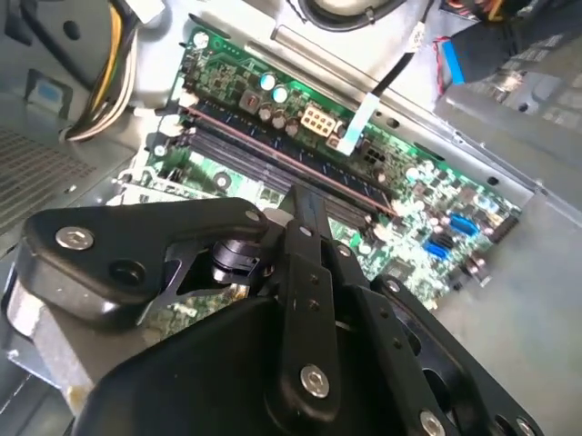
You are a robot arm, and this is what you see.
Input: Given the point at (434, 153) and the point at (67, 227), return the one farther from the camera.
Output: The point at (434, 153)
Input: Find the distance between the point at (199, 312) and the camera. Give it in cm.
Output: 29.7cm
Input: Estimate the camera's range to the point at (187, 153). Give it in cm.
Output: 23.3cm
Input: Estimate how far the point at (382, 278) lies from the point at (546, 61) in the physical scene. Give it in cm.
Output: 11.7cm
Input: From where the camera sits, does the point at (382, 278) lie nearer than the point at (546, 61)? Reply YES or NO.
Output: YES
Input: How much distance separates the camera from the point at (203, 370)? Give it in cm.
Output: 6.3cm
